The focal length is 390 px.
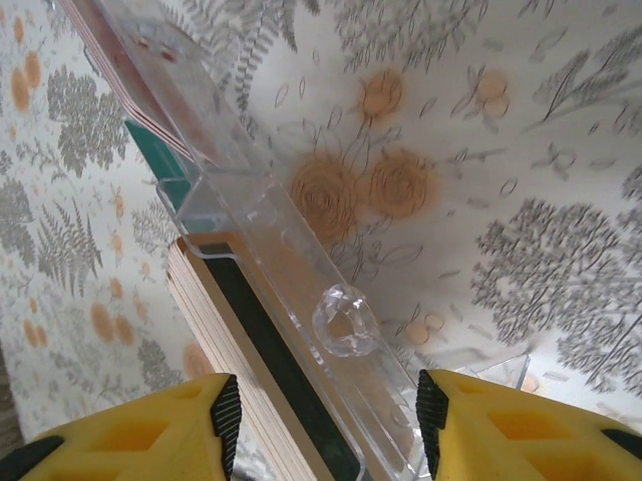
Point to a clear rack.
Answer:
[291,251]

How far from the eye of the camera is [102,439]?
0.063m

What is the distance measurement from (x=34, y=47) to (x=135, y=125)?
310 millimetres

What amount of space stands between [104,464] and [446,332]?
0.143 meters

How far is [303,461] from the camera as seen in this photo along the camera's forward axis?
3.89 inches

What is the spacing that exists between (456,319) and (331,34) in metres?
0.137

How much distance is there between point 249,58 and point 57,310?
384 mm

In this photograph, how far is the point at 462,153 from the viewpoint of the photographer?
0.153 m

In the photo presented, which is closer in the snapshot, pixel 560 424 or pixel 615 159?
pixel 560 424

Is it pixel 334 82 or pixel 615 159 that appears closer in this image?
pixel 615 159

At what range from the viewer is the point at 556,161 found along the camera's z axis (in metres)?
0.135

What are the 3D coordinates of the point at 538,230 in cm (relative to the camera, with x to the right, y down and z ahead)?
(7.9, -0.3, 14.3)

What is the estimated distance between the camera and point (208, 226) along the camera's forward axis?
4.52 inches

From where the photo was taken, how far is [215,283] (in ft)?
0.354

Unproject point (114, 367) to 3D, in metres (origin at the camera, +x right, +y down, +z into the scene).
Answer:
(-0.201, 0.123, 0.374)

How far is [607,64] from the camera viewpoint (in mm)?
122

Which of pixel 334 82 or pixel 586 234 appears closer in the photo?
pixel 586 234

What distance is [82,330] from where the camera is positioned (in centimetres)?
40.1
